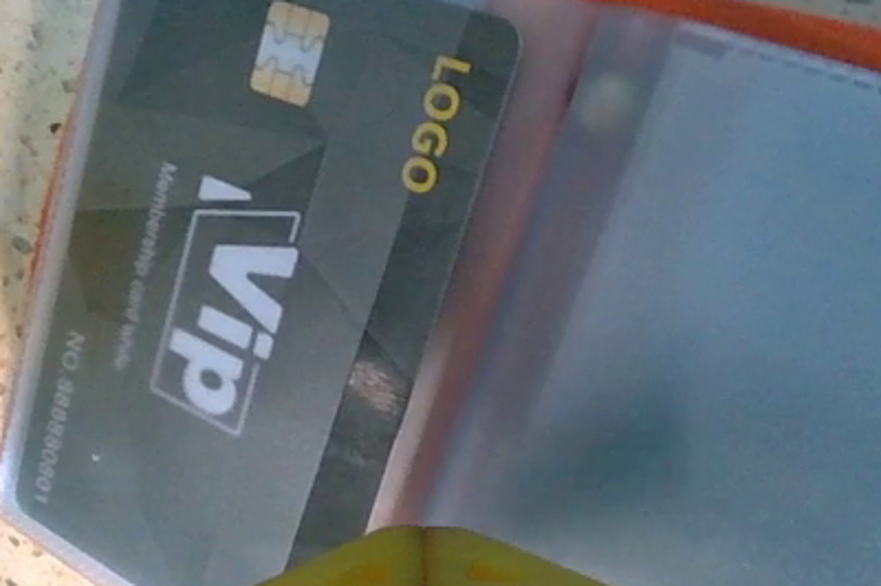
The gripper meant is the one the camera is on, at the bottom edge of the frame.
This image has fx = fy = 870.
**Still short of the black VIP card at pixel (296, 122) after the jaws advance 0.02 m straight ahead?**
Yes

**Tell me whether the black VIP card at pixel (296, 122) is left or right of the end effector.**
left

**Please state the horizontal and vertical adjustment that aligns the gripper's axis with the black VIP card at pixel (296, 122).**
0.017 m to the left, 0.038 m up

